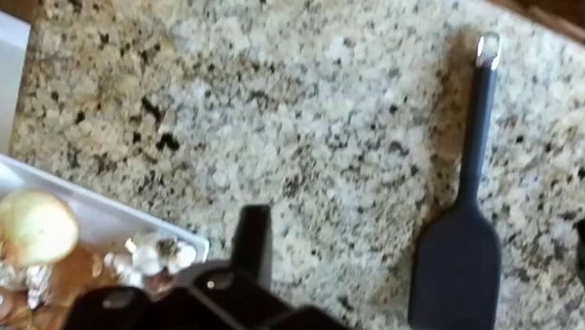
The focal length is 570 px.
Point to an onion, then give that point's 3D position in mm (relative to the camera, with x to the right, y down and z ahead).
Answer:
[35,226], at (-278, 67, 635)

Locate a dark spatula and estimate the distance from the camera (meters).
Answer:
(459,275), 0.611 meters

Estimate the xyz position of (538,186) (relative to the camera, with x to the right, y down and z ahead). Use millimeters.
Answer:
(252, 22, 573)

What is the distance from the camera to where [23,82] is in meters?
0.67

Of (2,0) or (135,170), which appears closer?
(135,170)

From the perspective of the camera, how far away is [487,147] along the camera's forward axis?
57.0 centimetres

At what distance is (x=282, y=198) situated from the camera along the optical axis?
643mm

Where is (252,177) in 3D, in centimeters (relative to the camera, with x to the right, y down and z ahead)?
(-4.4, 1.4, 64.2)

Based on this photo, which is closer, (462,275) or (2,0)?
(462,275)

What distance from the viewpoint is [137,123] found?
25.58 inches

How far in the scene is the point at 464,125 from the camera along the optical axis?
566 millimetres

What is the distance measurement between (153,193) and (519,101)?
1.369ft

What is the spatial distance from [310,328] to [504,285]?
588 millimetres

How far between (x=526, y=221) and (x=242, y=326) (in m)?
0.55

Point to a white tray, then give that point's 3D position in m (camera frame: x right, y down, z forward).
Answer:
(93, 207), at (-0.231, 0.049, 0.676)

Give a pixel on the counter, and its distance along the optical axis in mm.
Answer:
(302,135), 609 mm

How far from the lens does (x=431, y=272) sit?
2.030ft

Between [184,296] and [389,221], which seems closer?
[184,296]

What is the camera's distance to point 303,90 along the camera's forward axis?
0.59 metres

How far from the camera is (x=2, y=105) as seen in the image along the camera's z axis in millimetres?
1278

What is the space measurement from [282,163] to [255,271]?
50.1cm
